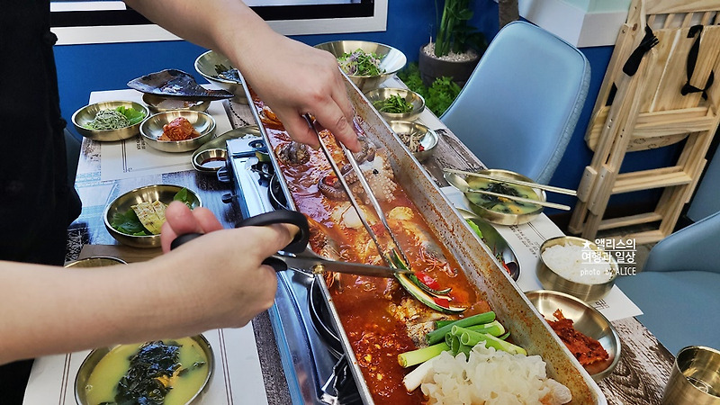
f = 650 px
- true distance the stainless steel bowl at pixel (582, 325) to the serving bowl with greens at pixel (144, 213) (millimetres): 547
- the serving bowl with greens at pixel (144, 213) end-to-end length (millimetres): 119
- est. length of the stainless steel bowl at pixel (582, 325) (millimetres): 118
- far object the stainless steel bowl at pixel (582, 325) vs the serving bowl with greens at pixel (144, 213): serving bowl with greens
